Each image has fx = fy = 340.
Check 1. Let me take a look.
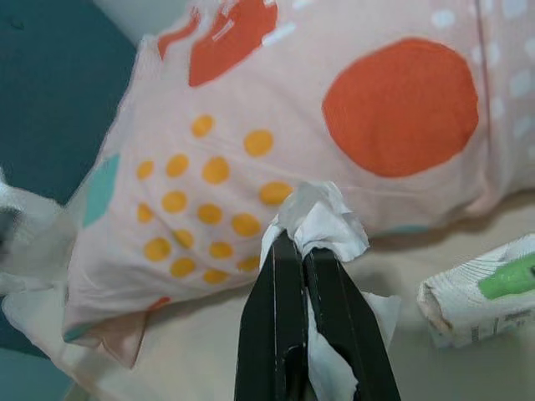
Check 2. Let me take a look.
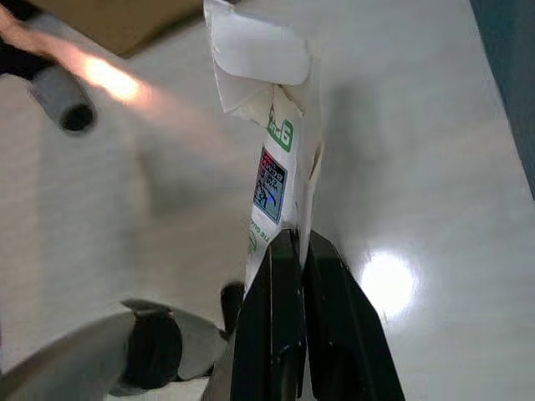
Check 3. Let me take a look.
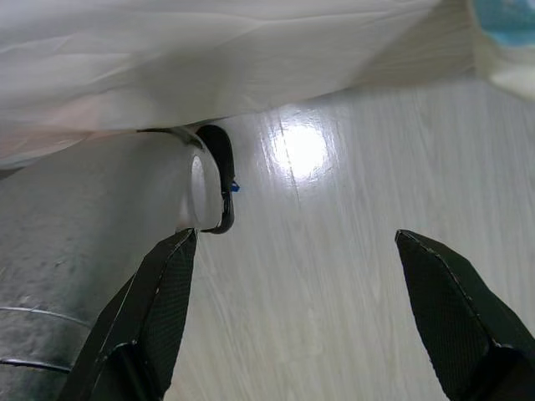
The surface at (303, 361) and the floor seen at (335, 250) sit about 9.6 in from each other.
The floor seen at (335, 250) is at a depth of 25.3 in.
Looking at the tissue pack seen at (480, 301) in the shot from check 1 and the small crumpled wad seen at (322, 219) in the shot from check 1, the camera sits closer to the small crumpled wad.
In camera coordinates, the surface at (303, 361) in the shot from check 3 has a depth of 27.1 in.
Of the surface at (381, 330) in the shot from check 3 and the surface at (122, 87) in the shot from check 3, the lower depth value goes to the surface at (122, 87) in the shot from check 3.
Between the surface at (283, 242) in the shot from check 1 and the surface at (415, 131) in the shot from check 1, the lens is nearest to the surface at (283, 242) in the shot from check 1.
